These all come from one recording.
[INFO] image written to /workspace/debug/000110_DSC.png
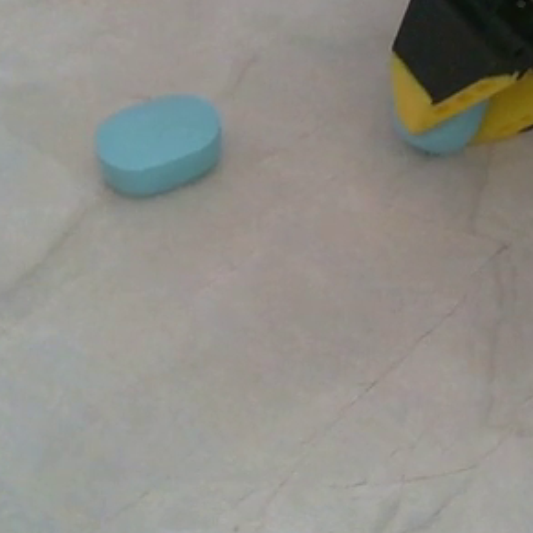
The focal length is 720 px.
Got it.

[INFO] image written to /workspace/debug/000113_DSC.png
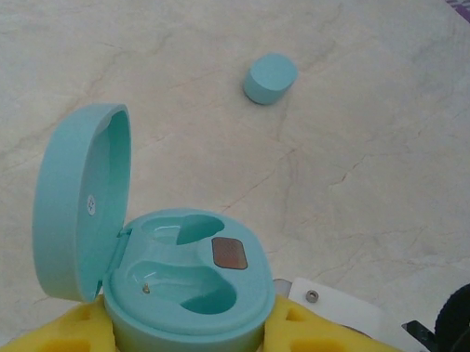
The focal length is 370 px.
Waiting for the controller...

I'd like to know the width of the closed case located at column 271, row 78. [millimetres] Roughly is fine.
Around 40 mm across.
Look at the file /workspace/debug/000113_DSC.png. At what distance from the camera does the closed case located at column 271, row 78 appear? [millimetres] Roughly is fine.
That's 347 mm.
